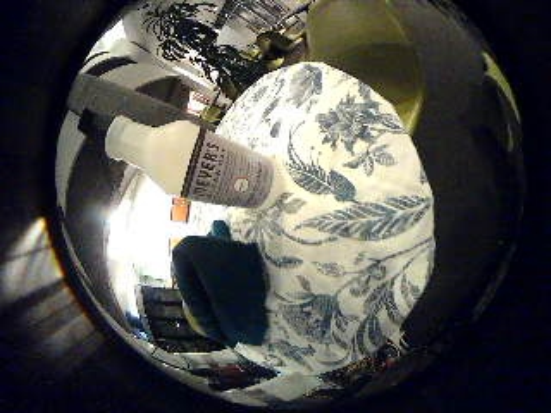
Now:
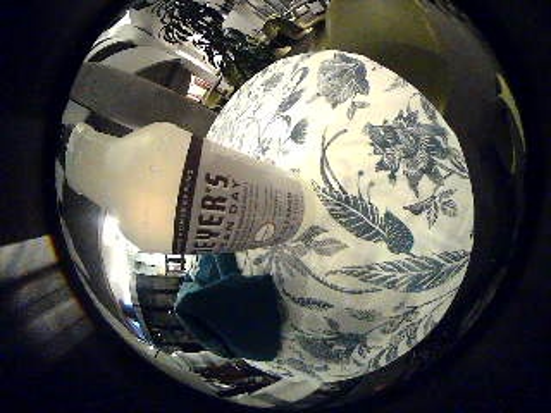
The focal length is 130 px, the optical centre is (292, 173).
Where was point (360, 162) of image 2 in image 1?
[312, 140]
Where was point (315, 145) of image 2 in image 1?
[285, 136]
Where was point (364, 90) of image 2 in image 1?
[318, 90]
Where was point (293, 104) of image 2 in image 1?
[273, 109]
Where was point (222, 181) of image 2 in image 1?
[216, 147]
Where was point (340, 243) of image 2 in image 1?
[301, 201]
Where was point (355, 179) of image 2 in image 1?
[309, 153]
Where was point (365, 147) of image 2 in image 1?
[316, 129]
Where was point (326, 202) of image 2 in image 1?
[291, 173]
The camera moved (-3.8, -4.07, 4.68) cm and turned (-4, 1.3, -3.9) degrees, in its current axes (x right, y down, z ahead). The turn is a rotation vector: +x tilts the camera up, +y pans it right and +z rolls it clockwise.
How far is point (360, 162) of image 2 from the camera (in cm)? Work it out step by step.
Same point in image 1: (312, 140)
Lens distortion: small
With the camera's turn undone = (312, 140) rotated by (4, -1.3, 3.9) degrees = (312, 132)
Disparity in x = 312 - 360 = -48 px
Pixels from centre = 312 - 292 = 20 px
Depth = (focal length * move right - pixels from centre * move ahead) / disparity = (130 * (-3.8) - 20 * 4.68) / (-48) = (-494 - 93.6) / (-48) = -587.6 / (-48) = 12.2 cm
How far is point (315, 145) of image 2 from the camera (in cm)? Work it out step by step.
Same point in image 1: (285, 136)
Lens distortion: small
With the camera's turn undone = (285, 136) rotated by (4, -1.3, 3.9) degrees = (285, 125)
Disparity in x = 285 - 315 = -30 px
Pixels from centre = 285 - 292 = -7 px
Depth = (focal length * move right - pixels from centre * move ahead) / disparity = (130 * (-3.8) - (-7) * 4.68) / (-30) = (-494 - (-32.76)) / (-30) = -461.24 / (-30) = 15.4 cm
